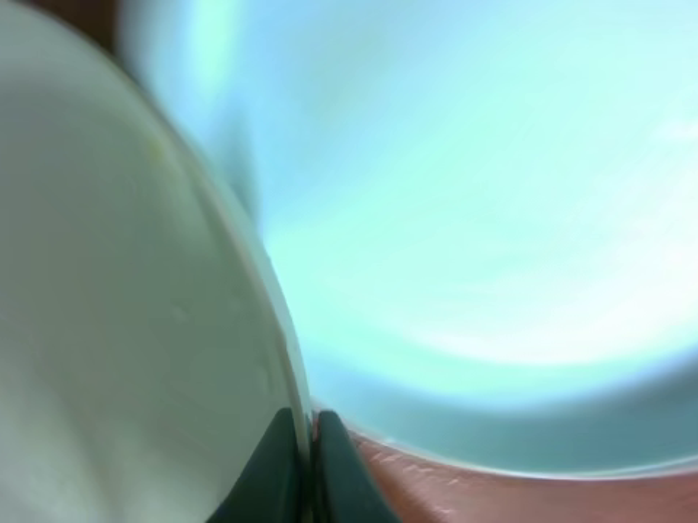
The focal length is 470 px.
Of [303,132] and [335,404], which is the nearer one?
[303,132]

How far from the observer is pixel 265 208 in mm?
149

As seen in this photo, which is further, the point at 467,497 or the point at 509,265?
the point at 467,497

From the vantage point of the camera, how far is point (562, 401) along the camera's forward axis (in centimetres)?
15.1

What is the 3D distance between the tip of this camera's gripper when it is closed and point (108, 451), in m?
0.07

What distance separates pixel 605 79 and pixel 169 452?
14.0cm

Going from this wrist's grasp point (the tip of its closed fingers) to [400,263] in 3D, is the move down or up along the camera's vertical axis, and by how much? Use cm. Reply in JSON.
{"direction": "up", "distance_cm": 3.4}

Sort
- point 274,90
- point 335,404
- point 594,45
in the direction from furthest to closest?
1. point 335,404
2. point 274,90
3. point 594,45

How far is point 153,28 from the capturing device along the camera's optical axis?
138 millimetres

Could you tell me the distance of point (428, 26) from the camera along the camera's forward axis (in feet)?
0.39

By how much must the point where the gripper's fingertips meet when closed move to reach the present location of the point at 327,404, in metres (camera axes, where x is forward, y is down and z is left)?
(0.078, 0.018, -0.001)

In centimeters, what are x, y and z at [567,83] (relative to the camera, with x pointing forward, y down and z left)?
(11.7, -4.3, -5.2)

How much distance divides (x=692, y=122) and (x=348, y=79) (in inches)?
3.23

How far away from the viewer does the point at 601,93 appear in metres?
0.12

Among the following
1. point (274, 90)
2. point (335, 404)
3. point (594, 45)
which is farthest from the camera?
point (335, 404)

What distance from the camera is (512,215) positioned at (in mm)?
132

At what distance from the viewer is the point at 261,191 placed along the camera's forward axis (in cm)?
14.8

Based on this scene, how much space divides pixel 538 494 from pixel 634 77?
5.28 inches

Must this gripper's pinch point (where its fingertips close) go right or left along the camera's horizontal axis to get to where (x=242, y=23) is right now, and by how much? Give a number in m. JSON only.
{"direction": "left", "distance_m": 0.021}

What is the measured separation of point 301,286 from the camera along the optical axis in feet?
0.51

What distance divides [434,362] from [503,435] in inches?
1.36

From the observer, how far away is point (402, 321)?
15.3 centimetres

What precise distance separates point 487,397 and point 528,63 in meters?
0.10

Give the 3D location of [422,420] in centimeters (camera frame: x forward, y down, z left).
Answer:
(16.7, 5.5, -2.5)

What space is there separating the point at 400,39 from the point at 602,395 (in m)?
0.12

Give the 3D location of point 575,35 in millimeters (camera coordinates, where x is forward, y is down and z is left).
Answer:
(113, -52, -52)

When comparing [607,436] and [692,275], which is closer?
[692,275]
